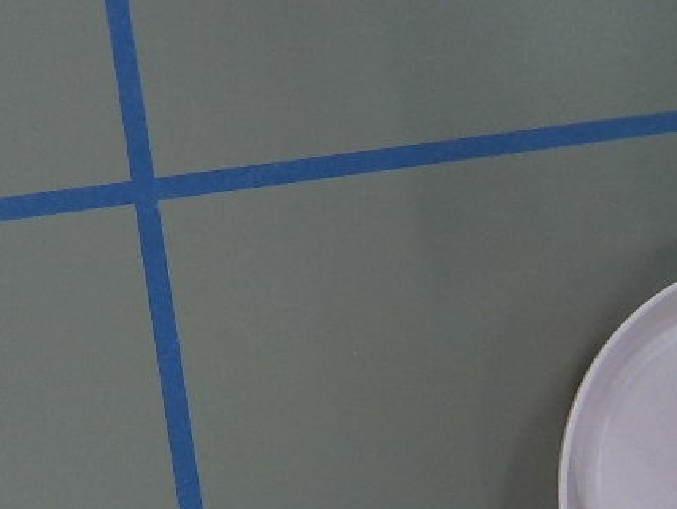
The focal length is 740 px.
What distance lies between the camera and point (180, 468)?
0.313m

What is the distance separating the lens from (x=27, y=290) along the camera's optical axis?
1.025ft

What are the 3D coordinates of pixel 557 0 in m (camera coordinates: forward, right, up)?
(0.362, 0.104, 0.121)

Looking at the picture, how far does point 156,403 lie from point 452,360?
133mm

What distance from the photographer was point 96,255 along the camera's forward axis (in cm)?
31.8

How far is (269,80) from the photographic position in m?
0.338

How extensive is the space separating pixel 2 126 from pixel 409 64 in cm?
18.4

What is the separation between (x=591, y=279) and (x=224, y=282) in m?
0.170

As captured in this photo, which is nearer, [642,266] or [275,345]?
[275,345]

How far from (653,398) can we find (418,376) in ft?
0.355

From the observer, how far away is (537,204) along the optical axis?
1.146 ft

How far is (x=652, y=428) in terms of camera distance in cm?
33.7

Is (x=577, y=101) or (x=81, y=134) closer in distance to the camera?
(x=81, y=134)

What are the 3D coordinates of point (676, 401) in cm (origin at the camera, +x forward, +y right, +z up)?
(34.0, 15.4, -6.7)

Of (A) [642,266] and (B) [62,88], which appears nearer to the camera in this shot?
(B) [62,88]

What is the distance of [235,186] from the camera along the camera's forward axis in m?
0.330

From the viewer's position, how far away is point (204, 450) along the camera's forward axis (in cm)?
31.5

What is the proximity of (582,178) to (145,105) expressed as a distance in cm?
20.4

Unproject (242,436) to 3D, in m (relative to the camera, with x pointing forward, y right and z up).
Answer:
(0.318, -0.042, -0.080)

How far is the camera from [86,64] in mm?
327
